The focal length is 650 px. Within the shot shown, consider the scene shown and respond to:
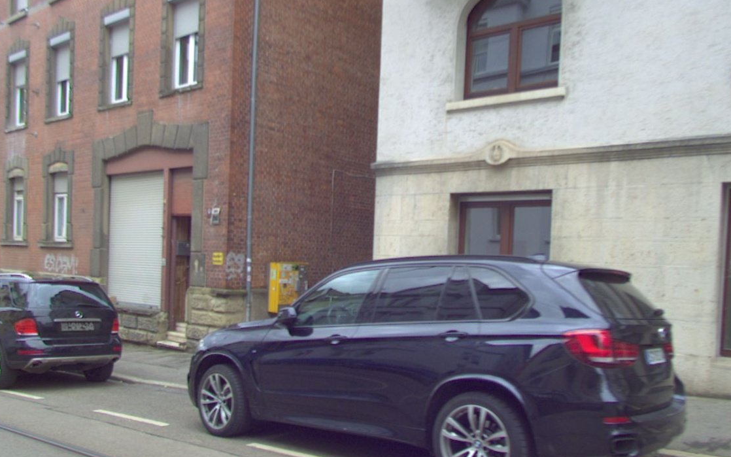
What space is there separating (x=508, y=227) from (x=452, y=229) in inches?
88.2

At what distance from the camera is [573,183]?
857cm

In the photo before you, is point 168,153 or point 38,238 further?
point 38,238

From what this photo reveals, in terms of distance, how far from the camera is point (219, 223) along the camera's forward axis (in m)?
12.8

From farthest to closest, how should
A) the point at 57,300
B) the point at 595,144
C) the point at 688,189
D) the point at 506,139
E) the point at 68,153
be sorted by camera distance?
the point at 68,153
the point at 57,300
the point at 506,139
the point at 595,144
the point at 688,189

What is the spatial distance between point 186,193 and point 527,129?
774cm

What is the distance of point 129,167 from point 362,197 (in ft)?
18.2

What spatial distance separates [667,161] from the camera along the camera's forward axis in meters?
7.89

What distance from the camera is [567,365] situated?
14.0 ft

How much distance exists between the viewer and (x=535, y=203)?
9.20 metres

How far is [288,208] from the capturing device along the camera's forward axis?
14.0 meters

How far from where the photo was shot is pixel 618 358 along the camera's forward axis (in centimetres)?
417

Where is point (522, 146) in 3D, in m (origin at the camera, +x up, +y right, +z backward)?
(1.06, 2.10, -9.01)

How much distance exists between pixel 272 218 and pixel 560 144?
6724 mm

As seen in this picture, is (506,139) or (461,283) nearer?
(461,283)

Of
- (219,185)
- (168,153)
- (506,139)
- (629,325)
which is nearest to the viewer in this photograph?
(629,325)

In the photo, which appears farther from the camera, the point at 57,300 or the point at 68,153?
the point at 68,153

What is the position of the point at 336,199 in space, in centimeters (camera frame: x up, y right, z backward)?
(66, -69, -1527)

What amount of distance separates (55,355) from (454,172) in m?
6.48

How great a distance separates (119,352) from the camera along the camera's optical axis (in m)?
10.3

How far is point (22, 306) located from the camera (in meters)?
9.46

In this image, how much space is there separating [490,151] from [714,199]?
9.20 ft

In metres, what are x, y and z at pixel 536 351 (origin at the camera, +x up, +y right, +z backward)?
(-0.80, 1.13, -4.37)
